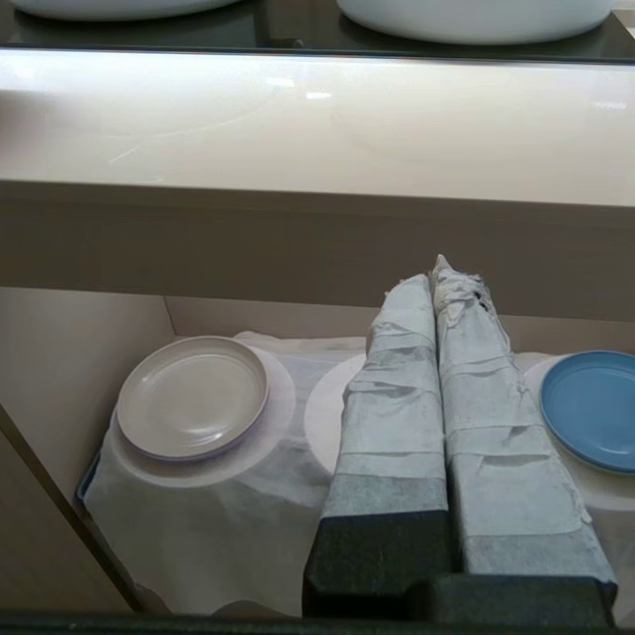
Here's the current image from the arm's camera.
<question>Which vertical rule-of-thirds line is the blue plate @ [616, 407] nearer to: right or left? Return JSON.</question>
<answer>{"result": "right"}</answer>
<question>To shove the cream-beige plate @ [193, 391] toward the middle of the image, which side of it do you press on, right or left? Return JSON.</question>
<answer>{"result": "left"}</answer>
